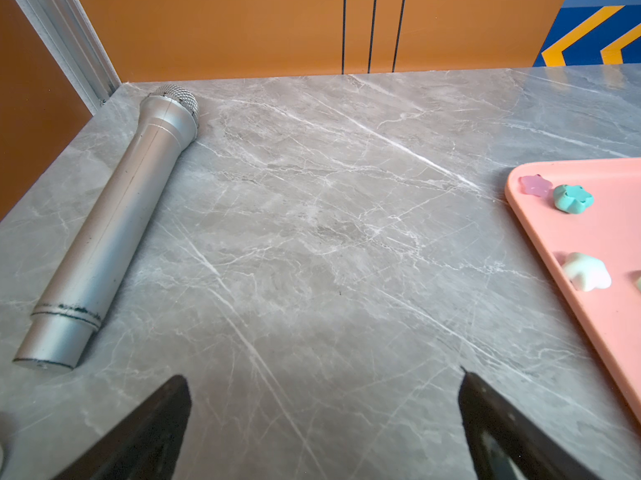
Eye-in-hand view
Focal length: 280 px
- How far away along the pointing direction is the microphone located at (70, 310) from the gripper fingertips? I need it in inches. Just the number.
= 2.0
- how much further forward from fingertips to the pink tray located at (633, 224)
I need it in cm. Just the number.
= 11.9
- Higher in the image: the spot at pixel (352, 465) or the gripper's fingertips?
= the gripper's fingertips
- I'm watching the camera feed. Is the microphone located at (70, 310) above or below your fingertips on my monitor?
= above
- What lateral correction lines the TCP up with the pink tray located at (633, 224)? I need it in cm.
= 22.3 right
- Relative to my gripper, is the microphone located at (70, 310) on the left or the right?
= left
